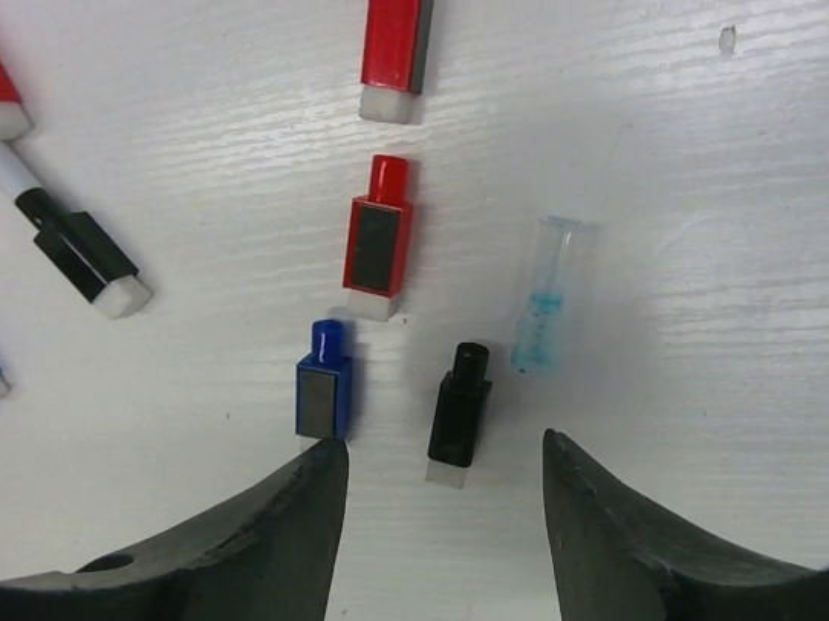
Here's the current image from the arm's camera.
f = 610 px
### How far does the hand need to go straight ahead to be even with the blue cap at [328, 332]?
3.2 cm

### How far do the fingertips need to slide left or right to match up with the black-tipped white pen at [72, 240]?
left by 10.2 cm

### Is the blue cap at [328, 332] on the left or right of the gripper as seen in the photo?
left

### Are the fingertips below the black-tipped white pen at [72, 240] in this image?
yes

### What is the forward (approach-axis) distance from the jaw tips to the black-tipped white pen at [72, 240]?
5.3 cm

